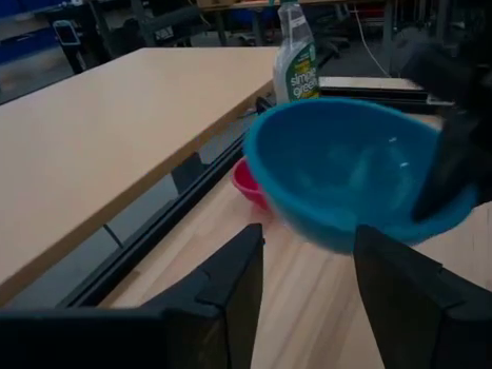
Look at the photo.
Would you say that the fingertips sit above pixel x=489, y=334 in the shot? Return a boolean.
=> true
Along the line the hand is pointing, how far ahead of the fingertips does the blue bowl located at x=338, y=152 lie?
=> ~19.7 centimetres
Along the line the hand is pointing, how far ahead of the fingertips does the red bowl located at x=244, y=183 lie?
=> ~35.9 centimetres
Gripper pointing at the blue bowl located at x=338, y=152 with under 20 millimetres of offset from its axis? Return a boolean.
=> false
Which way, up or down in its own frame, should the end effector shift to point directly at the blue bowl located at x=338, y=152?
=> down
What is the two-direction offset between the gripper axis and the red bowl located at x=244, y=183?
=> left: 6.9 centimetres; down: 11.3 centimetres
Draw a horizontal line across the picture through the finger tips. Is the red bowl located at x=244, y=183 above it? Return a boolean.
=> true
